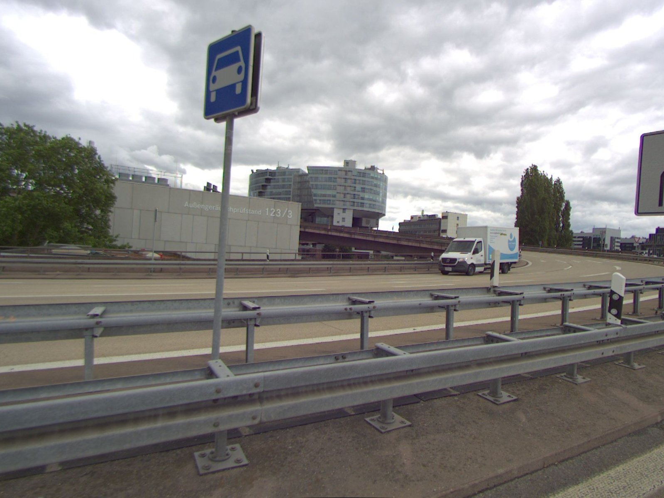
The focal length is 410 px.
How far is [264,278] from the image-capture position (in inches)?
665

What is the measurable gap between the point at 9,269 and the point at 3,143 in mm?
37102

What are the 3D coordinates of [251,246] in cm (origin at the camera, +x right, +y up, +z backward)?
(-1401, 46, -7224)

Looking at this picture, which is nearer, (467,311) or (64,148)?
(467,311)

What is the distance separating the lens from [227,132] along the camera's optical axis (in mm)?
3248

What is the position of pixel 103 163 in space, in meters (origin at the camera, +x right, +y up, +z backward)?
(-27.69, 9.96, -50.98)

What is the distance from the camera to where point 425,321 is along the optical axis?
693 centimetres

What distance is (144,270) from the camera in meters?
19.1

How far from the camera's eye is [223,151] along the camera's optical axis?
331cm

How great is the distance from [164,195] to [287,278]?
55610 mm

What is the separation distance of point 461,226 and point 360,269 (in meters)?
7.75

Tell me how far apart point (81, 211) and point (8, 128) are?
1026 centimetres

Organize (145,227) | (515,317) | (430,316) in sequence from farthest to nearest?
(145,227), (430,316), (515,317)

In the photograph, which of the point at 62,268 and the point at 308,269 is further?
the point at 308,269

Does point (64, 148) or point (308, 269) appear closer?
point (308, 269)

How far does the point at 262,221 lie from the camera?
72865 mm

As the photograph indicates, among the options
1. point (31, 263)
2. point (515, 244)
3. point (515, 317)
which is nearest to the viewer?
point (515, 317)

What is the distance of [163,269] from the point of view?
65.4 ft

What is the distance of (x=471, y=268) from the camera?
2393 centimetres

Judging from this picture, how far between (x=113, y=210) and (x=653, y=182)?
6828cm

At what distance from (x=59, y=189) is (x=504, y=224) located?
148ft

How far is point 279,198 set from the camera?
73852 mm

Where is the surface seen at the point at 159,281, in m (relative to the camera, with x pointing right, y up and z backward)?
(-5.95, -1.10, -14.38)
